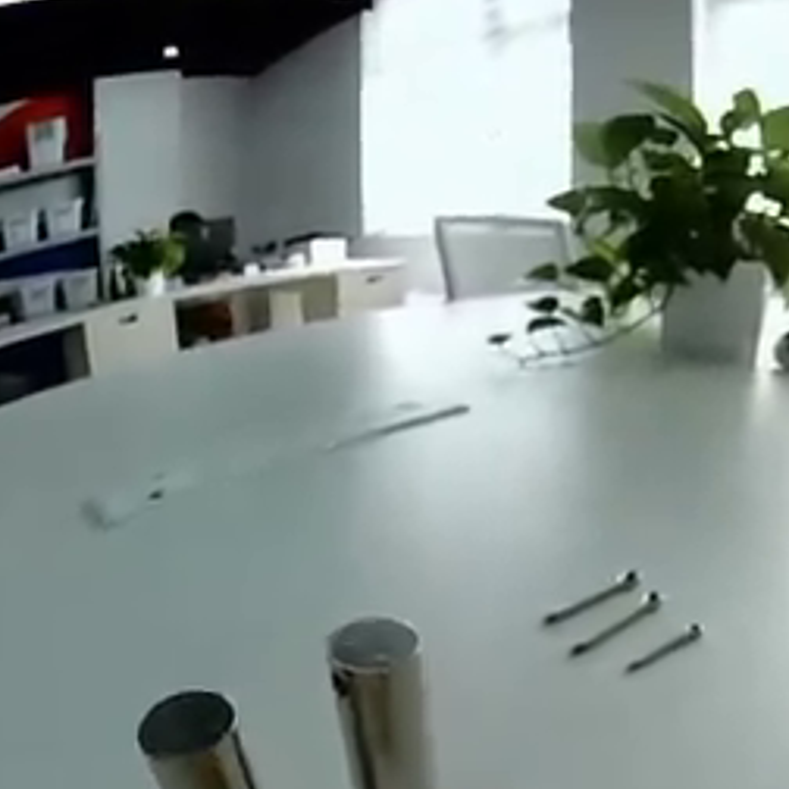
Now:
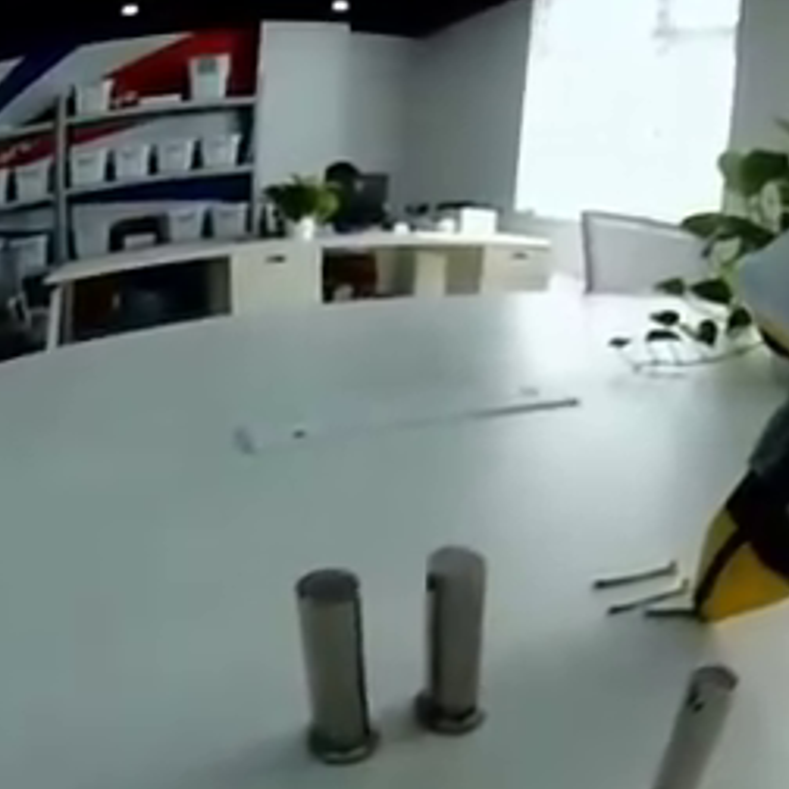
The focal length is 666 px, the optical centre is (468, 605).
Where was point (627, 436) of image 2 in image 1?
[531, 436]
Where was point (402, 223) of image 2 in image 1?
[251, 265]
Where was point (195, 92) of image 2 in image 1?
[34, 161]
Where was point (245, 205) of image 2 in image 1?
[94, 269]
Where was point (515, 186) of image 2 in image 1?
[360, 211]
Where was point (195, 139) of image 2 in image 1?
[39, 209]
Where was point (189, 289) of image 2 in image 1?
[49, 363]
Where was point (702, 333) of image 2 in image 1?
[587, 314]
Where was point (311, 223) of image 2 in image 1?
[160, 278]
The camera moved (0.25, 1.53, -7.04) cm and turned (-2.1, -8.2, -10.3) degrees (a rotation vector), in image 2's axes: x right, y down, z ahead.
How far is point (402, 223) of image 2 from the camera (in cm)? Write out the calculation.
Same point in image 1: (251, 265)
Lens distortion: too large to triangulate
Depth by eye ≈ 350.3 cm
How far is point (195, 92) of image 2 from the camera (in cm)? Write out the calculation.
Same point in image 1: (34, 161)
Lens distortion: too large to triangulate
Depth by eye ≈ 356.1 cm
